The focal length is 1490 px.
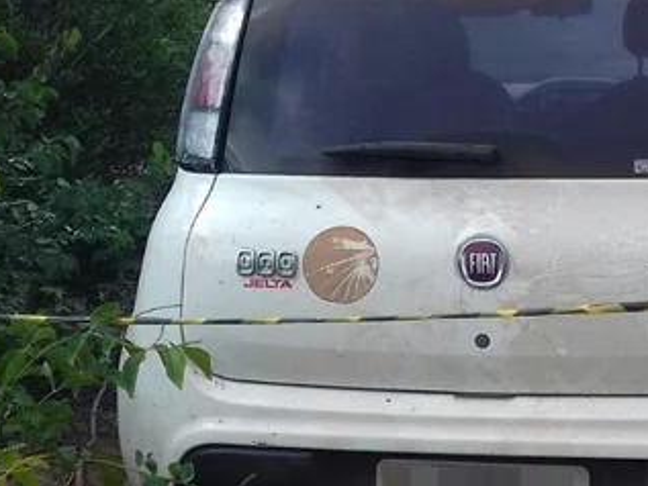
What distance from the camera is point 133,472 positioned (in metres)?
3.10

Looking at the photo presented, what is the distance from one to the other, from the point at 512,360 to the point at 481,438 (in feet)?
0.55

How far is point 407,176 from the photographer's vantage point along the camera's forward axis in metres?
3.15

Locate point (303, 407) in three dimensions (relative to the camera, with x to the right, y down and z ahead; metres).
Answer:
(-0.04, 0.34, 3.06)

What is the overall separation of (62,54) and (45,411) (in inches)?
142

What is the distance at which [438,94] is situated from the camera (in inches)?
127

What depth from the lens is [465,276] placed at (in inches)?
118

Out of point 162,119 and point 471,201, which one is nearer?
point 471,201

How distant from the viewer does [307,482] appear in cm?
304

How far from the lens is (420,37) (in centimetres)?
326

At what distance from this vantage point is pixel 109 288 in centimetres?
594

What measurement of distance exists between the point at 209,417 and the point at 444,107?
829 millimetres

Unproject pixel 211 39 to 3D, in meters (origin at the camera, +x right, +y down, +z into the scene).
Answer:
(-0.26, -0.46, 3.44)

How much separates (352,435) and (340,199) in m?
0.50

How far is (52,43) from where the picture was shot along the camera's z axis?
6607mm

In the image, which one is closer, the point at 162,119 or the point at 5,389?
the point at 5,389

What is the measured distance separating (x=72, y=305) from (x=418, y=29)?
2.64 metres

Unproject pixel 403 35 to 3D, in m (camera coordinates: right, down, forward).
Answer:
(0.18, -0.45, 3.27)

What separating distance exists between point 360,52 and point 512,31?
33 cm

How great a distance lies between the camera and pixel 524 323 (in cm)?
298
